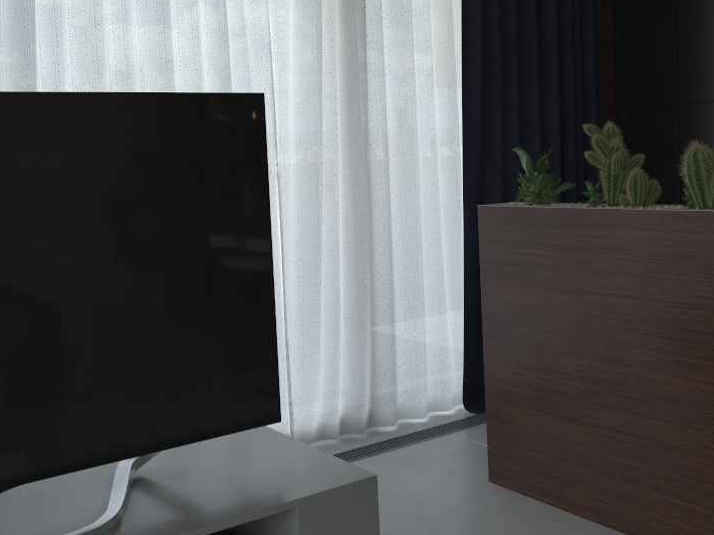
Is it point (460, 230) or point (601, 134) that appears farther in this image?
point (460, 230)

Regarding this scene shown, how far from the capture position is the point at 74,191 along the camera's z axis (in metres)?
1.63

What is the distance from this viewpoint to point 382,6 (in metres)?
3.69

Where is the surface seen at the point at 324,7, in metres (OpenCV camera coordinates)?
(-0.13, -1.04, 3.49)

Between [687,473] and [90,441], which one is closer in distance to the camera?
[90,441]

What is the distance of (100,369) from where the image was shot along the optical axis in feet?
5.53

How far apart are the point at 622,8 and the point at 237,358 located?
3191 millimetres

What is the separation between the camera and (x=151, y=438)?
69.2 inches

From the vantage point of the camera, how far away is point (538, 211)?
9.22 ft

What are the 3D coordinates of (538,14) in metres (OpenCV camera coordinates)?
(0.86, -1.20, 4.12)

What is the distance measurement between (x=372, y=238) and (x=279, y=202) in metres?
0.49

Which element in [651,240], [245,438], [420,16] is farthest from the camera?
[420,16]

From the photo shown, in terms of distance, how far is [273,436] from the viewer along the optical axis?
2.11 meters

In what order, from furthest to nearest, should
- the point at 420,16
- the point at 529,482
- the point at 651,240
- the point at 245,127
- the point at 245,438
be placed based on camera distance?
1. the point at 420,16
2. the point at 529,482
3. the point at 651,240
4. the point at 245,438
5. the point at 245,127

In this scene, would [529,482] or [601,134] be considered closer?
[601,134]

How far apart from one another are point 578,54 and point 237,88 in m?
1.84

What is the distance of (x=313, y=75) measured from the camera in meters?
3.41

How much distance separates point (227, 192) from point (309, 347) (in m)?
1.79

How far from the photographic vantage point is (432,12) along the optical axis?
3822 millimetres

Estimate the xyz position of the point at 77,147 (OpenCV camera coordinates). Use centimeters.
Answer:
(-52, -22, 163)

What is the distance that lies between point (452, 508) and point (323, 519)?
1.27 m

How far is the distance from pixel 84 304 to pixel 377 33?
90.5 inches

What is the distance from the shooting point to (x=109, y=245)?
5.50 feet
